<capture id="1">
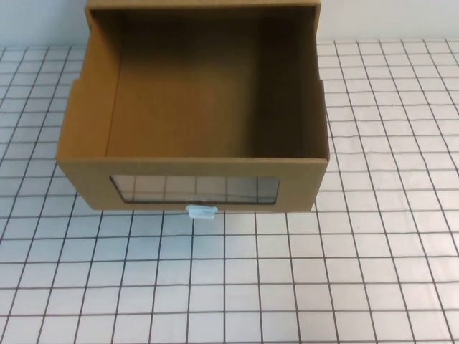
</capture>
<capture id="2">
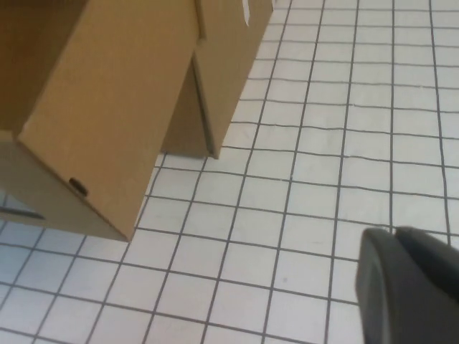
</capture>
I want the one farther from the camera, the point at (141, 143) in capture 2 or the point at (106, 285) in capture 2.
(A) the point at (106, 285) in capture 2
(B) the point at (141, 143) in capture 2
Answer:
A
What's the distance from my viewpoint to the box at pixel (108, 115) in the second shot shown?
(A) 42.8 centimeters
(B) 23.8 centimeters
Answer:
B
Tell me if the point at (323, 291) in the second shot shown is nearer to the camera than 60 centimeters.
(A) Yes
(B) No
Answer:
A
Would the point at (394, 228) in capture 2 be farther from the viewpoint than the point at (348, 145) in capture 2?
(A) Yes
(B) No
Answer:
B
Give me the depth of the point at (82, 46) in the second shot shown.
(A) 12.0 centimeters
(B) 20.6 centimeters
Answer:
B
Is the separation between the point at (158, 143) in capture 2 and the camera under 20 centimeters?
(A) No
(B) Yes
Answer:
A
